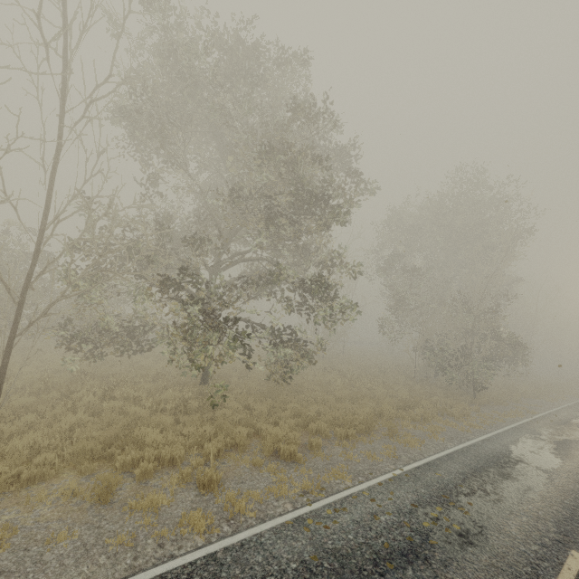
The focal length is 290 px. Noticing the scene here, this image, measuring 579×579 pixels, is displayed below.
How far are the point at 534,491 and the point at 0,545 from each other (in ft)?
39.1

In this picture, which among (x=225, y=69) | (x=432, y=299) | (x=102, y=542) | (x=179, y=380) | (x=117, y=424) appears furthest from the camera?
(x=432, y=299)

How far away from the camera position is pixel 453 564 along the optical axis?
5.06 m

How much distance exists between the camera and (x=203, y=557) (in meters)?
4.70

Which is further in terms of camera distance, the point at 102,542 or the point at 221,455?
the point at 221,455

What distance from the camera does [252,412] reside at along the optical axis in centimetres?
1213

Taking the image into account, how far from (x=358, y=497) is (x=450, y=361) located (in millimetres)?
16738

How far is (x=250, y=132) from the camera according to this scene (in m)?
11.3

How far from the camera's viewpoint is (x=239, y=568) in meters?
4.55

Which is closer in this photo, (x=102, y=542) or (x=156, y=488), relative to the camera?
(x=102, y=542)

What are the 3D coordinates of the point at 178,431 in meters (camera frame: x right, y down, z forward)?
(-3.55, 4.56, 9.27)

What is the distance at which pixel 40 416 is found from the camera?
357 inches

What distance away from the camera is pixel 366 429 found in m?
11.5

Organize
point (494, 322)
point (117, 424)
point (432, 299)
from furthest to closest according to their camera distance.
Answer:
1. point (432, 299)
2. point (494, 322)
3. point (117, 424)

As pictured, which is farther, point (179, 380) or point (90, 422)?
point (179, 380)

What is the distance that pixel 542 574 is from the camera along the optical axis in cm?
507

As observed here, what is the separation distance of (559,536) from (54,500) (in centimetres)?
1050

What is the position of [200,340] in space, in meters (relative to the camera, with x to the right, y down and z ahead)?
(-2.81, 1.61, 9.14)

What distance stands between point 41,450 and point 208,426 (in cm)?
420

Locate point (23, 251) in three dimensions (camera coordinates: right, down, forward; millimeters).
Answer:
(-15286, -2154, 16609)

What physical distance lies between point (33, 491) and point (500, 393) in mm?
27043

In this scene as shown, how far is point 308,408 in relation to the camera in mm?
12914

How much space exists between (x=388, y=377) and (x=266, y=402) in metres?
12.7
